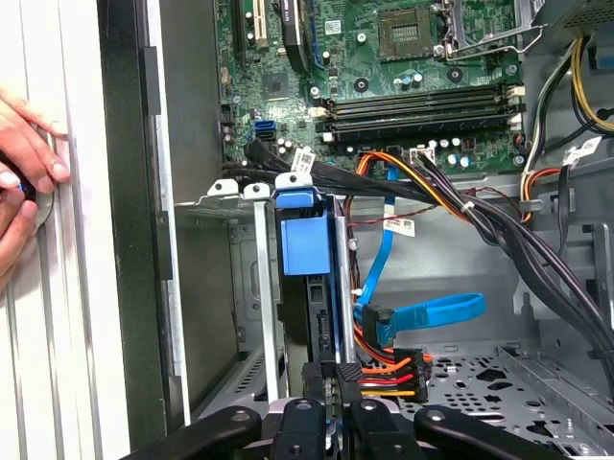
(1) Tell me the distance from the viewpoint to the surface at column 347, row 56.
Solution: ~12 inches
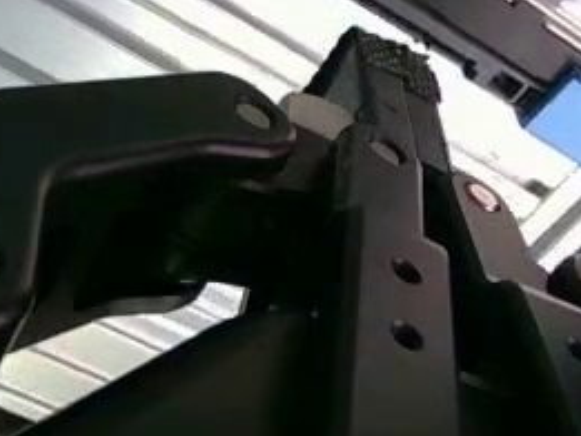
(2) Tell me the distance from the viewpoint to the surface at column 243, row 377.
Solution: ~3 inches
